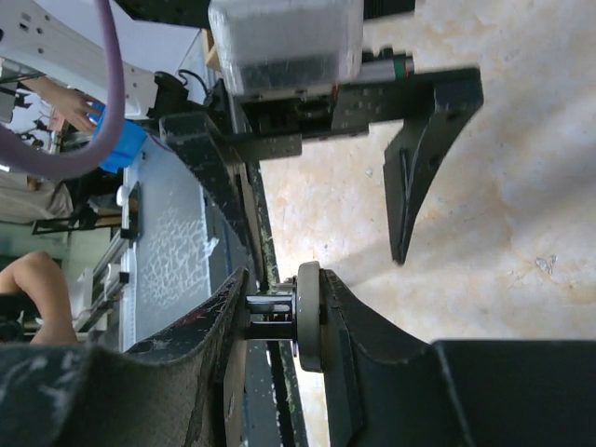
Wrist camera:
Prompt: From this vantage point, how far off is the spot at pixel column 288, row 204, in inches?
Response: The spot at pixel column 288, row 204 appears at a camera distance of 17.8 inches.

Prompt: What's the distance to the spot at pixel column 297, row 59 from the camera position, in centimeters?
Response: From where the picture was taken, the spot at pixel column 297, row 59 is about 10.0 centimeters away.

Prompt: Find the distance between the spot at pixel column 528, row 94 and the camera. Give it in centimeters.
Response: In this image, the depth of the spot at pixel column 528, row 94 is roughly 25.5 centimeters.

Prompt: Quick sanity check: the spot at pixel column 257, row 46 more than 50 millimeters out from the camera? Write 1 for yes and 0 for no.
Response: 1

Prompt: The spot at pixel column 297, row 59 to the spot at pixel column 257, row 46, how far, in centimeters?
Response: Measured point to point, the spot at pixel column 297, row 59 and the spot at pixel column 257, row 46 are 1.1 centimeters apart.

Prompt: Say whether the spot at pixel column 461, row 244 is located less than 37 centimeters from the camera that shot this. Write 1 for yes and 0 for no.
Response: 1

